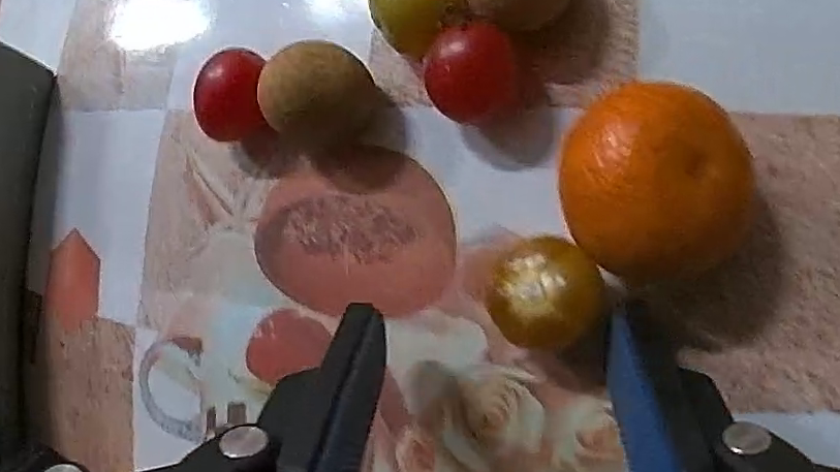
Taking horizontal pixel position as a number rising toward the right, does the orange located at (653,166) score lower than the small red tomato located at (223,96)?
no

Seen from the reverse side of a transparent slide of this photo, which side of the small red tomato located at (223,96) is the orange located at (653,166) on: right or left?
left

